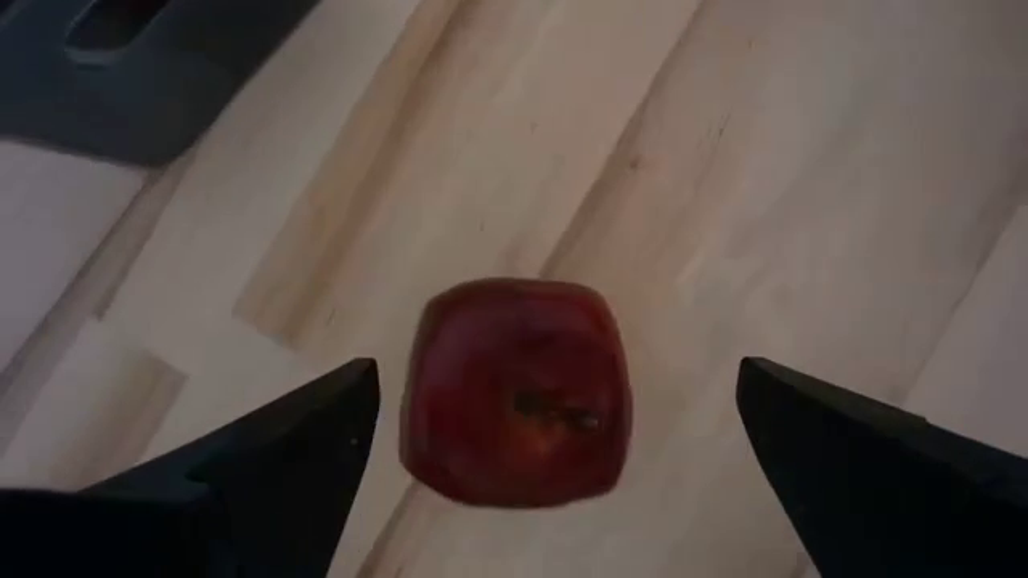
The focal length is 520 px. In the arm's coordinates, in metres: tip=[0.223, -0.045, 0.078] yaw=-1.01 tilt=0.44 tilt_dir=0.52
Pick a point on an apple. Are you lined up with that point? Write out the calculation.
Apple: pixel (518, 394)
Spot straight below the gripper: (561, 381)
Error right in the picture ≈ -0.010 m
Error up in the picture ≈ -0.002 m
Picture right, in the arm's axes = (cos(yaw), sin(yaw)) = (cos(-1.01), sin(-1.01)) = (0.532, -0.847)
Picture up, in the arm's axes = (-sin(yaw), cos(yaw)) = (0.847, 0.532)
Move = error right × picture right + error up × picture up = -0.010 × (0.532, -0.847) + (-0.002) × (0.847, 0.532) = (-0.007, 0.007) m
Goal = tip + move = (0.223, -0.045) + (-0.007, 0.007) = (0.216, -0.038) m
Length of the move = √((-0.007)² + 0.007²) = 0.010 m
Lined up (within 0.02 m)? 0.010 < 0.02, so yes
